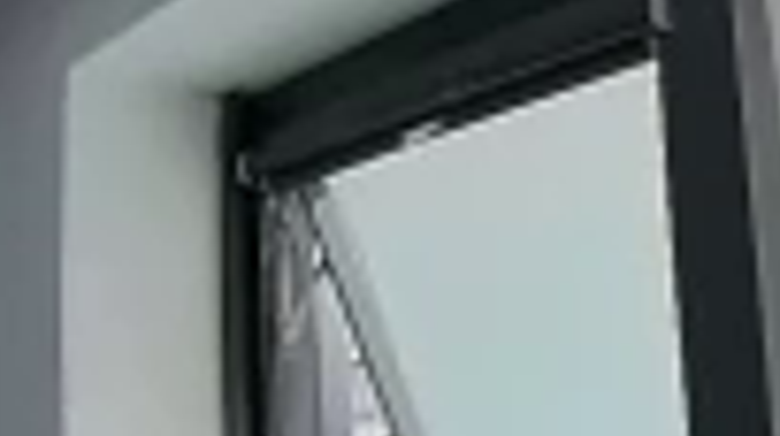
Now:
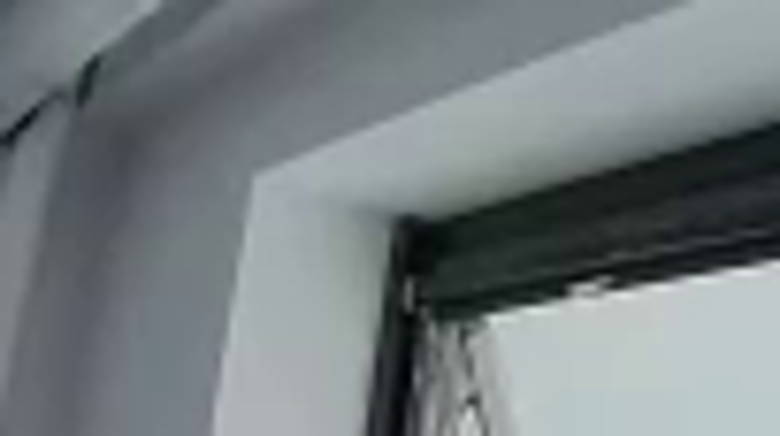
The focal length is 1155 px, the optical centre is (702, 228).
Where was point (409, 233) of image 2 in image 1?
[233, 107]
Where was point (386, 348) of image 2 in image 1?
[229, 226]
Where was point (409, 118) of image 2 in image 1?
out of view
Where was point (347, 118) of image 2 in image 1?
out of view
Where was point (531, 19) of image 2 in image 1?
out of view
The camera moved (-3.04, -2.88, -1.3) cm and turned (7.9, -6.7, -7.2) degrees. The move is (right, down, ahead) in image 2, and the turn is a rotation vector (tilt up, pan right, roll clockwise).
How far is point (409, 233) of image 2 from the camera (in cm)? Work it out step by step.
In image 1: (233, 107)
Lens distortion: too large to triangulate
Depth by eye: about 174.1 cm
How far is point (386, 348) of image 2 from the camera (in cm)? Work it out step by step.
In image 1: (229, 226)
Lens distortion: too large to triangulate
Depth by eye: about 168.5 cm
